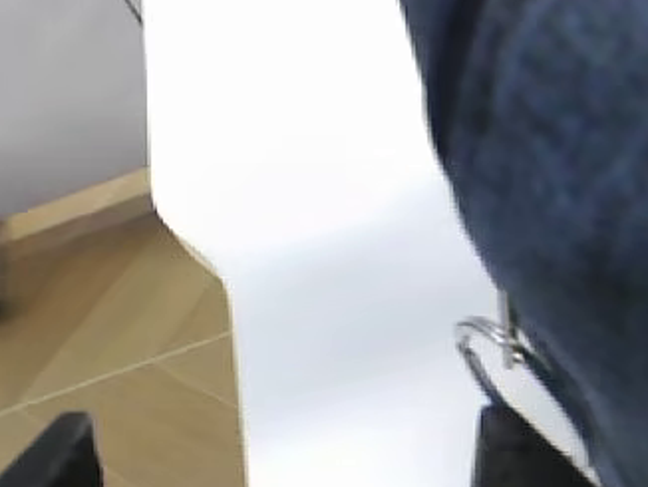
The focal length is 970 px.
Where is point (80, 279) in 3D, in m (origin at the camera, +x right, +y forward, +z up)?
(-0.327, 1.296, -0.048)

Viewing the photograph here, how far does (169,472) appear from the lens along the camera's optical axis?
1.059 metres

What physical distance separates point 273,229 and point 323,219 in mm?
17

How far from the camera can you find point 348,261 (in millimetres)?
286

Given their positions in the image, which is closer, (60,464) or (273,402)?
(60,464)

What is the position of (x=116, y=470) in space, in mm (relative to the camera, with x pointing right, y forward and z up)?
(-234, 1086, -256)

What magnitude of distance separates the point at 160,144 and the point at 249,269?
3.16 inches

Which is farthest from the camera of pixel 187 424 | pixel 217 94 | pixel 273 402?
pixel 187 424

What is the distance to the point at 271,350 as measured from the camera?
27.5 centimetres

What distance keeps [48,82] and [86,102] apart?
5.2 centimetres

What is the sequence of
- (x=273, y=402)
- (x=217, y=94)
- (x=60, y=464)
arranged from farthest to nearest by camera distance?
1. (x=217, y=94)
2. (x=273, y=402)
3. (x=60, y=464)

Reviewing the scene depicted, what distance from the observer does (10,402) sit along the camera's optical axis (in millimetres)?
1199

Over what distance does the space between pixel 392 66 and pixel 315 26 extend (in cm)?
4.7

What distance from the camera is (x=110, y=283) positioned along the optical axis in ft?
4.163

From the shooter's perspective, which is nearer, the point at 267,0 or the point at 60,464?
the point at 60,464

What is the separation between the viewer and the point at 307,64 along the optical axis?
0.355 meters

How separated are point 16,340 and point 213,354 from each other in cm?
30.2

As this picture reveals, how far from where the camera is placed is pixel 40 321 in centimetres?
127.4

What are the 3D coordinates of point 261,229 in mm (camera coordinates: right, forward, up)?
(-20, 308, 4)

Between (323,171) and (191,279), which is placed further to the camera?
(191,279)

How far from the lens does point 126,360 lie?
117.1 cm

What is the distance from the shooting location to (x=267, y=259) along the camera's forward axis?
11.77 inches

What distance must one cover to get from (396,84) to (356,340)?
10.2cm
